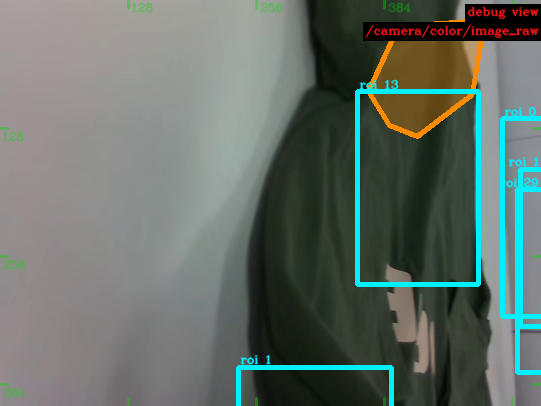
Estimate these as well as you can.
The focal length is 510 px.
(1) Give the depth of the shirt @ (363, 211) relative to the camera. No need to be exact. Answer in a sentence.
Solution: The depth is 319 mm.
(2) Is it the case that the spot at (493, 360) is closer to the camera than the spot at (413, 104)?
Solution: no
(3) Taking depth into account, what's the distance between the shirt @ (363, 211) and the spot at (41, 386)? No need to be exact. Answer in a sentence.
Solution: It comes to 226 mm.
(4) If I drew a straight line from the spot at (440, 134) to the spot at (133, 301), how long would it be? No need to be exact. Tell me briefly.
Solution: 397 mm or so.
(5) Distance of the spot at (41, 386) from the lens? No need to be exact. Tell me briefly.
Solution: Estimated at 129 mm.
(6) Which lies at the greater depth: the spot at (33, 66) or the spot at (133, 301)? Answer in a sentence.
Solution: The spot at (133, 301) is the farther one.
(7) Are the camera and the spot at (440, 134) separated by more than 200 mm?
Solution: yes
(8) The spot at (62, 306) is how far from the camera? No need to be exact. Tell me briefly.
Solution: Roughly 137 mm from the viewpoint.
